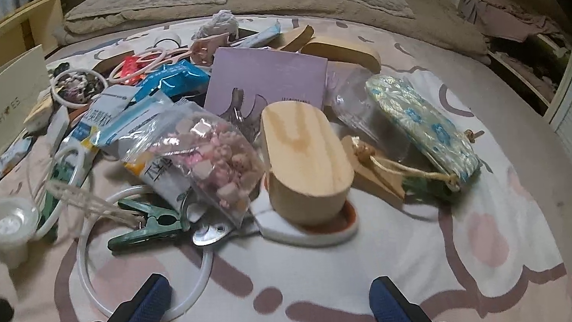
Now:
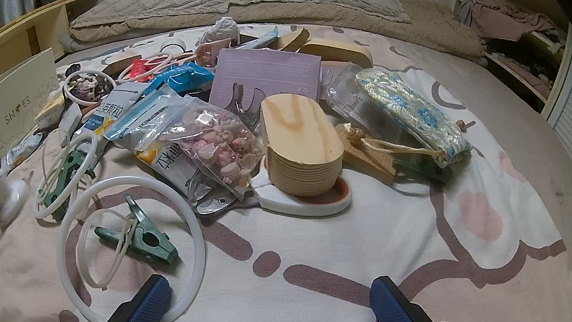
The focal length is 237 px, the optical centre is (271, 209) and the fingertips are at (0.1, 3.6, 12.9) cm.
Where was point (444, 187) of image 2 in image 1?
[452, 207]
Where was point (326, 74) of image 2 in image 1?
[331, 77]
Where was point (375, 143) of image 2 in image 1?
[386, 163]
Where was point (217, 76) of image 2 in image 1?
[214, 78]
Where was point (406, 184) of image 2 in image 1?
[415, 206]
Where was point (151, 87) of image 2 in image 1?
[142, 91]
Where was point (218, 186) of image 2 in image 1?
[214, 210]
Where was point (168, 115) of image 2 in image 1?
[160, 122]
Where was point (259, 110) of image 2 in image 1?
[259, 120]
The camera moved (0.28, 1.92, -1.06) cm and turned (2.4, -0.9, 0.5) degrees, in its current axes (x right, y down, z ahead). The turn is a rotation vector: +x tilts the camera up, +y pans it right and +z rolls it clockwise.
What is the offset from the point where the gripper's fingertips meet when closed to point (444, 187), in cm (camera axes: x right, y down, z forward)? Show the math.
In image 1: (452, 207)
Lens distortion: too large to triangulate
Depth by eye ~ 13.5 cm
Right of the camera ~ 12.3 cm
Down from the camera ~ -1.6 cm
Offset = (right, down, depth) - fingertips = (12.3, -1.6, 13.5) - (0.1, 3.6, 12.9) = (12.2, -5.2, 0.6) cm
Between the fingers? no
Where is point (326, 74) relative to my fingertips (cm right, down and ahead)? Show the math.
In image 1: (331, 77)
Lens distortion: too large to triangulate
Depth by eye ~ 18.9 cm
Right of the camera ~ 5.0 cm
Down from the camera ~ -12.5 cm
Offset = (right, down, depth) - fingertips = (5.0, -12.5, 18.9) - (0.1, 3.6, 12.9) = (4.9, -16.1, 6.0) cm
Between the fingers? no
